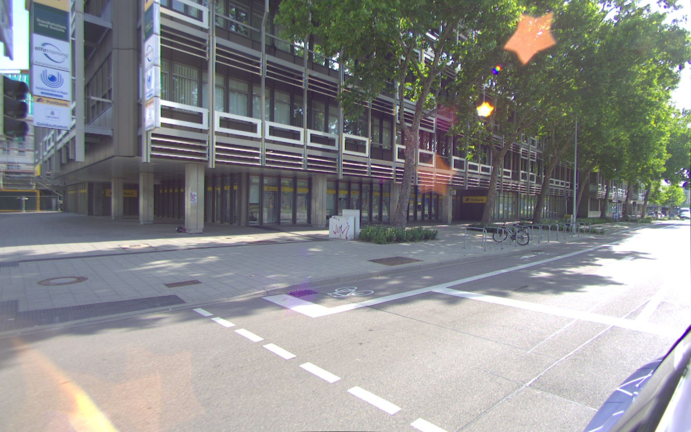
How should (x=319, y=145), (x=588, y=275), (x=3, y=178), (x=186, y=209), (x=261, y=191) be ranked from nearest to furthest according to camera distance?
(x=588, y=275), (x=186, y=209), (x=319, y=145), (x=261, y=191), (x=3, y=178)

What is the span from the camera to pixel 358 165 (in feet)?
74.9

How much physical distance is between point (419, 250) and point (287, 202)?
40.3ft

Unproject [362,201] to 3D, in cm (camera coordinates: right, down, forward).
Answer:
(172, -77, 2795)

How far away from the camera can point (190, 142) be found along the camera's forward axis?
47.0 feet

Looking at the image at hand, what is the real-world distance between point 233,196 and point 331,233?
8062 mm

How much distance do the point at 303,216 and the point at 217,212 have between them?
569 centimetres

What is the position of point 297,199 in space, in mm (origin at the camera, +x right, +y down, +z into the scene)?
(-2838, -754, 23613)

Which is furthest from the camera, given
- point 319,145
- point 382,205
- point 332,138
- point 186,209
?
point 382,205

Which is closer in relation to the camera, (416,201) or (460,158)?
(460,158)

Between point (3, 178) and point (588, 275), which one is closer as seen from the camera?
point (588, 275)

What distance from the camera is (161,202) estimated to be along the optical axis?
99.9ft

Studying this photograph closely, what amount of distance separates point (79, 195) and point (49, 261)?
33.5 m

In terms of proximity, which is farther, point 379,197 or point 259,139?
point 379,197

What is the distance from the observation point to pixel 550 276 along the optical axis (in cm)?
851

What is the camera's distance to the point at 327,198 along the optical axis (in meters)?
25.6

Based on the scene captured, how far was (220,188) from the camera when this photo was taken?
22380mm

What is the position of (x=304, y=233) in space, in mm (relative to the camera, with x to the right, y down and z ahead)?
(-1778, 1013, 17590)

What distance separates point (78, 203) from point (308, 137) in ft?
100

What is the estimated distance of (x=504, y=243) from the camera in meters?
16.3

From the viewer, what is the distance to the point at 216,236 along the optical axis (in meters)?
15.2

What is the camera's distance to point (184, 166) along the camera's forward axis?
1614 cm

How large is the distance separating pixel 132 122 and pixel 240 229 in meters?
6.80
